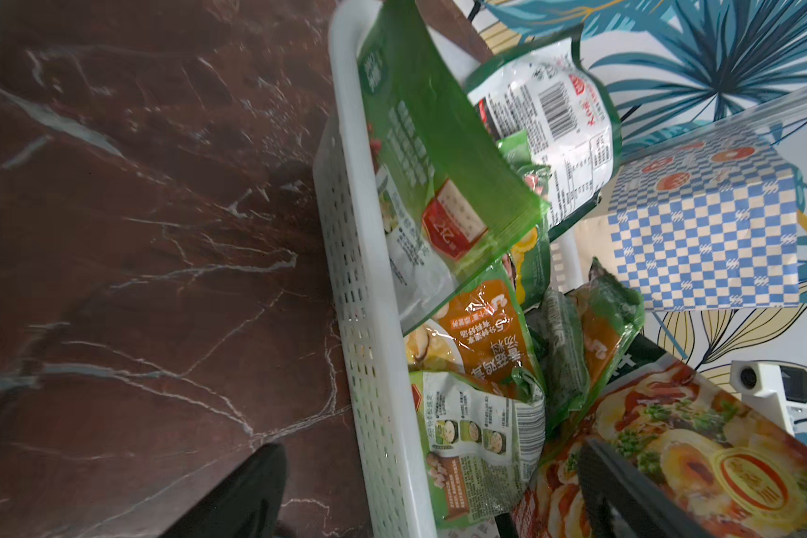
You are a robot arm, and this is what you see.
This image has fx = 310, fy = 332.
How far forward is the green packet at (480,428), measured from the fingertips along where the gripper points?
8.7 centimetres
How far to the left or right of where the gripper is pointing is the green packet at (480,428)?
3.4 centimetres right
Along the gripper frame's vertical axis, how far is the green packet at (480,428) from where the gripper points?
9.8 centimetres down
